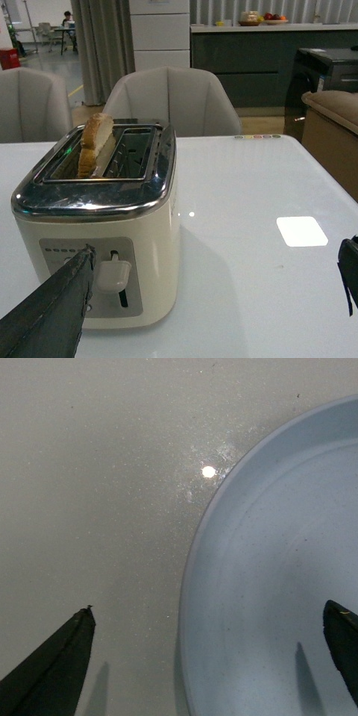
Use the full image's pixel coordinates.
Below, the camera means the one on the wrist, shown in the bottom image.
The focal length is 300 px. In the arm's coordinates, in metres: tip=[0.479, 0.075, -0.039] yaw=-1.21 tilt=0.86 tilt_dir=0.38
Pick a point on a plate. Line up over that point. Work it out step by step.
Plate: at (292, 582)
Spot straight below the gripper: (195, 609)
Offset right in the image: about 0.045 m
Offset up in the image: about 0.014 m
Image right, in the arm's axes = (cos(yaw), sin(yaw)) = (cos(-1.21), sin(-1.21)) = (0.353, -0.936)
Image up, in the arm's axes = (-sin(yaw), cos(yaw)) = (0.936, 0.353)
Move = offset right * image right + offset up * image up = 0.045 * (0.353, -0.936) + 0.014 * (0.936, 0.353) = (0.029, -0.037) m
New position = tip + move = (0.479, 0.075) + (0.029, -0.037) = (0.508, 0.038) m
Distance to move = sqrt(0.029^2 + (-0.037)^2) = 0.047 m
Lined up before the move (within 0.02 m)? 0.047 >= 0.02, so no
